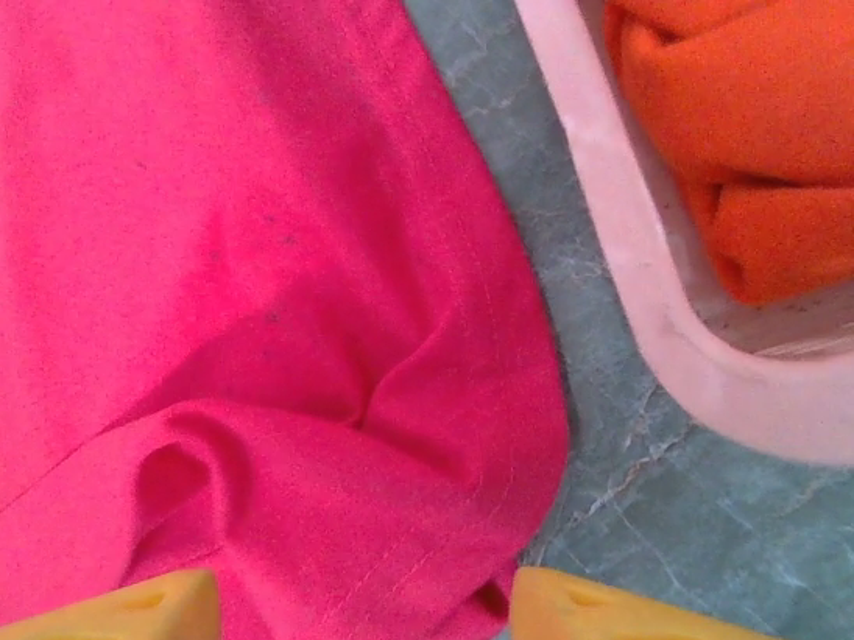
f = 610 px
1. Someone wants to drag the pale pink basket near (x=800, y=380) to the cloth near (x=201, y=304). Do they drag it right or left in the picture?
left
2. Seen from the camera, does the pale pink basket near (x=800, y=380) have to move closer or farther to get over to the cloth near (x=201, y=304)?
farther
3. For the gripper to back away from the pale pink basket near (x=800, y=380), is the correct image-space direction up or down?
down
